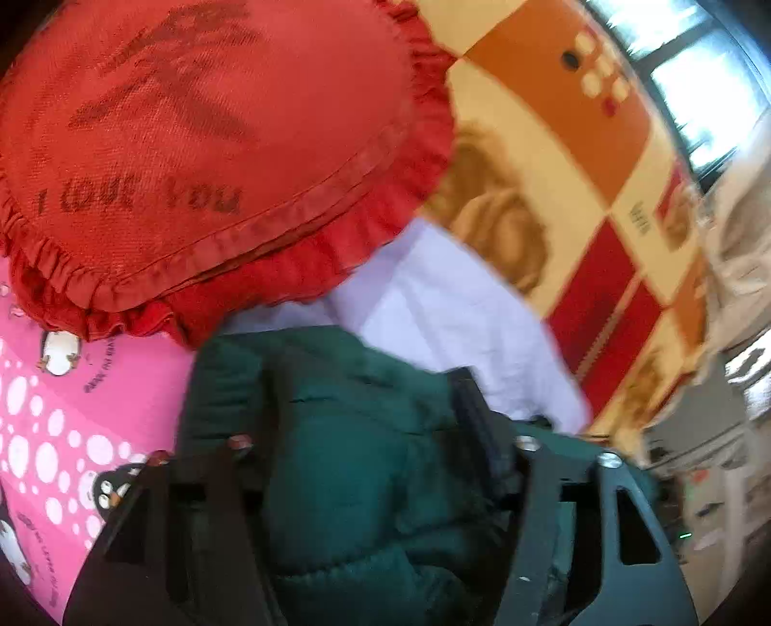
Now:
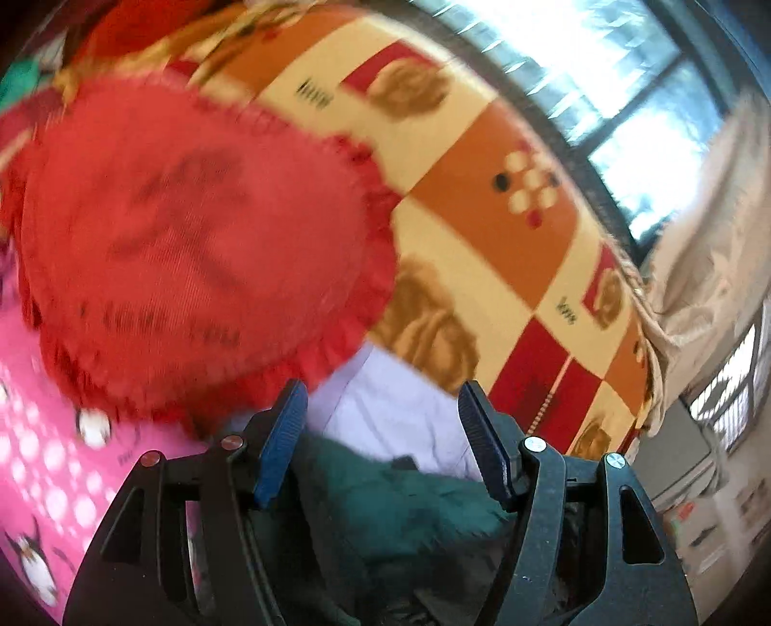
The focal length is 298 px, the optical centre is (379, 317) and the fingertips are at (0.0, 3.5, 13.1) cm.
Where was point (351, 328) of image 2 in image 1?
[398, 198]
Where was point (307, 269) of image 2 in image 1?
[339, 113]
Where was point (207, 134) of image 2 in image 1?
out of view
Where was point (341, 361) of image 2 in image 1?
[386, 238]
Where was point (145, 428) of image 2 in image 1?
[121, 345]
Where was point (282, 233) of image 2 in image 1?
[302, 70]
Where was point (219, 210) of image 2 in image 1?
[215, 51]
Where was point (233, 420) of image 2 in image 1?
[236, 321]
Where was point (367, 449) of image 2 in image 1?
[415, 357]
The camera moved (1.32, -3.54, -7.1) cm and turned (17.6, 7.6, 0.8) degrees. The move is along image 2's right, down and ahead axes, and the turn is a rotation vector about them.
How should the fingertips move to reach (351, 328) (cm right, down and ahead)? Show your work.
In image 1: (398, 198)
Lens distortion: too large to triangulate
Estimated depth ≈ 32.0 cm
Right of the camera = (x - centre x) × depth / focal length = (351 - 379) × 32.0 / 298 = -3.0 cm
Down from the camera = (y - centre y) × depth / focal length = (328 - 317) × 32.0 / 298 = 1.2 cm
From the fingertips = (right, down, depth) - fingertips = (-3.0, 1.2, 32.0) - (0.0, 3.5, 13.1) = (-3.0, -2.3, 18.9) cm
Between the fingers? no
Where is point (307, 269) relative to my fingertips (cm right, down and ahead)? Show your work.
In image 1: (339, 113)
Lens distortion: too large to triangulate
Estimated depth ≈ 25.9 cm
Right of the camera ≈ -6.5 cm
Down from the camera ≈ -4.3 cm
From the fingertips = (right, down, depth) - fingertips = (-6.5, -4.3, 25.9) - (0.0, 3.5, 13.1) = (-6.5, -7.8, 12.8) cm
Between the fingers? no
